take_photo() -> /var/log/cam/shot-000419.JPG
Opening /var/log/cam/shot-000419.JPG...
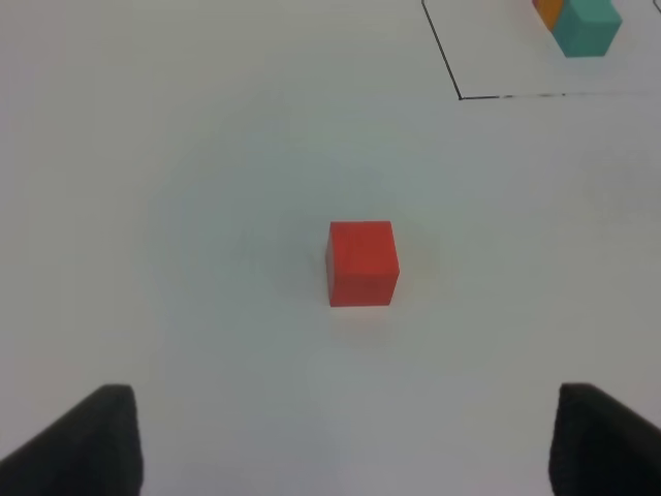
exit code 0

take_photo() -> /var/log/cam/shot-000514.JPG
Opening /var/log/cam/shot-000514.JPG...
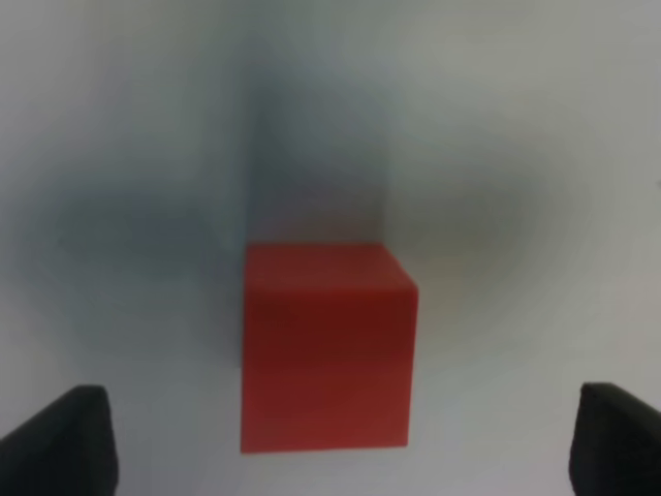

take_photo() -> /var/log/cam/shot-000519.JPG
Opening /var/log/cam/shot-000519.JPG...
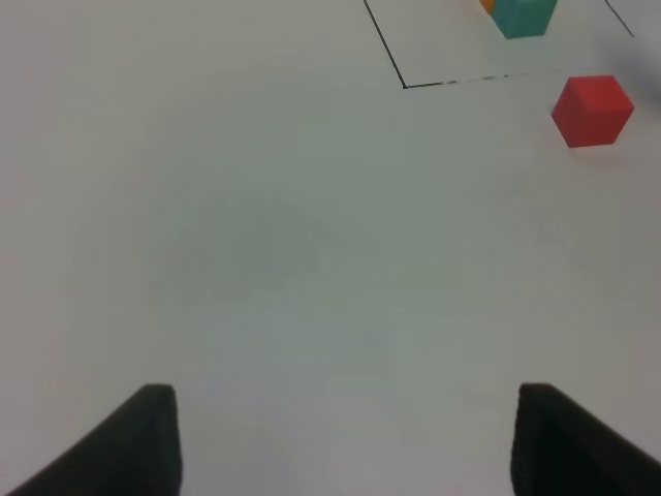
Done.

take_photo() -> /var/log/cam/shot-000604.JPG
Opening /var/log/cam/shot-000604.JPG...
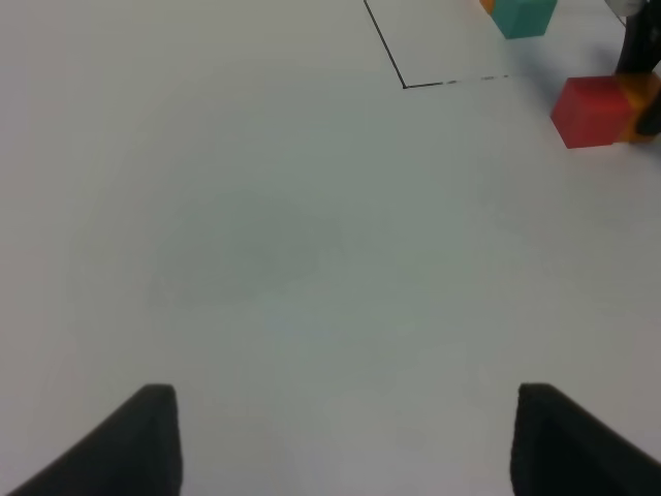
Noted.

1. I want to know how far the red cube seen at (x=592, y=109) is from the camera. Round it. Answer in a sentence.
The camera is 47 centimetres from the red cube seen at (x=592, y=109).
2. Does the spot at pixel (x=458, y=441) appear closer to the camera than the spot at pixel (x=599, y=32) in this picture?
Yes.
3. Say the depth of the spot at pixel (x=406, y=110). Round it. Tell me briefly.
Around 51 centimetres.
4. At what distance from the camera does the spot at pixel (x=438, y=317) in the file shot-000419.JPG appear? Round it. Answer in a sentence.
That's 40 centimetres.
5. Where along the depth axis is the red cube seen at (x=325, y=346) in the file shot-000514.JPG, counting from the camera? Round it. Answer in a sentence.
I'd estimate 14 centimetres.
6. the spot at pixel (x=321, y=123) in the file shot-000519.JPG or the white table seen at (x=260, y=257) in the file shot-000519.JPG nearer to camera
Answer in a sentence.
The white table seen at (x=260, y=257) in the file shot-000519.JPG is closest.
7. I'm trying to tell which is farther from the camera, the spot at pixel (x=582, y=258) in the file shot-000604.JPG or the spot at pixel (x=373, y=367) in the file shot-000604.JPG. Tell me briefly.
Farther: the spot at pixel (x=582, y=258) in the file shot-000604.JPG
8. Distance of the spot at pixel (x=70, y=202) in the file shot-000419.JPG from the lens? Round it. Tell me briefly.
Around 43 centimetres.
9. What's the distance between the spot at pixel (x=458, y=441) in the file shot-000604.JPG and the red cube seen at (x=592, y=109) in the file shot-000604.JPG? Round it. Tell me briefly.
Approximately 27 centimetres.
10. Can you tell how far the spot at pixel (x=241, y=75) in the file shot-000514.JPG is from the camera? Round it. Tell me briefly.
16 centimetres.
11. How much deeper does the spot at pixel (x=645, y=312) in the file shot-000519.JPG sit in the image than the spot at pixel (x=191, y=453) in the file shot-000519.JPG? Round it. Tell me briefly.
7 centimetres, approximately.
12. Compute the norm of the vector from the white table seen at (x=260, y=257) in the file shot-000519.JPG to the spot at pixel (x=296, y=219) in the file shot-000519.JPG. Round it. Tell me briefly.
~4 centimetres
